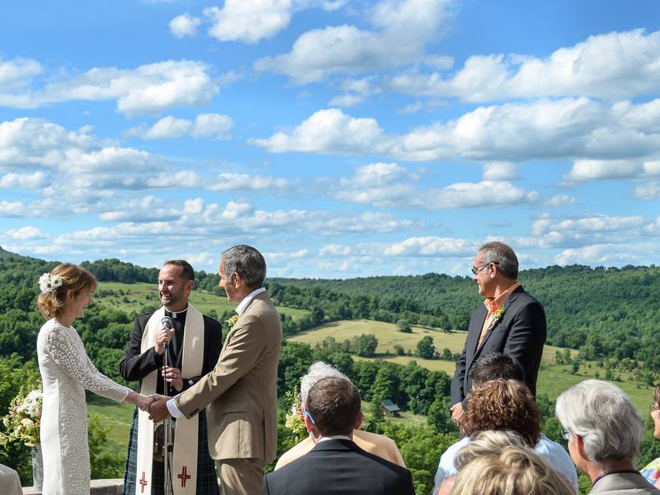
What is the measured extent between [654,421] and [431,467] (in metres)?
39.7

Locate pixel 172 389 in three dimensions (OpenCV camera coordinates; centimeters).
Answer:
(-116, 105, 607)

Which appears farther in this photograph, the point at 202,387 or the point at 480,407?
the point at 202,387

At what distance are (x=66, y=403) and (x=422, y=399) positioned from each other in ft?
194

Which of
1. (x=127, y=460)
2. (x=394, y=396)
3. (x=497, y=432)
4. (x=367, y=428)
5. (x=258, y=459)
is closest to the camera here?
(x=497, y=432)

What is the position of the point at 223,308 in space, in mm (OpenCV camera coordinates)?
(-10083, 5811, 77995)

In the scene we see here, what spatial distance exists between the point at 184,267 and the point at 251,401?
1.36 metres

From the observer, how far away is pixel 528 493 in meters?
1.84

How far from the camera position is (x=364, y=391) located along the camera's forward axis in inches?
2590

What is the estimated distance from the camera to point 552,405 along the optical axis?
61.8 meters

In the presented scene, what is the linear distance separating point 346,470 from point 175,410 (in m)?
2.40

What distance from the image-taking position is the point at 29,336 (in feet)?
198

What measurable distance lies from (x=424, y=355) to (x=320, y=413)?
73251mm

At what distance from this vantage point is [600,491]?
315cm

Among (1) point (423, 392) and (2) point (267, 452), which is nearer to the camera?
(2) point (267, 452)

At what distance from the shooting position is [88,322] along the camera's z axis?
54.2 metres

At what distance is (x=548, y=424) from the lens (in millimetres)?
43315

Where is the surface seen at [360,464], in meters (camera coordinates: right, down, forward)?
(0.13, 0.91, 3.45)

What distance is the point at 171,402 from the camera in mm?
5552

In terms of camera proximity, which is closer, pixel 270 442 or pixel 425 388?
pixel 270 442

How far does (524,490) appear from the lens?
6.07ft

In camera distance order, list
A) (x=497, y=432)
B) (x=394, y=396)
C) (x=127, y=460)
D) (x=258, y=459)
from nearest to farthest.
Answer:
(x=497, y=432), (x=258, y=459), (x=127, y=460), (x=394, y=396)

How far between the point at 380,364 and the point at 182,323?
64.9 m
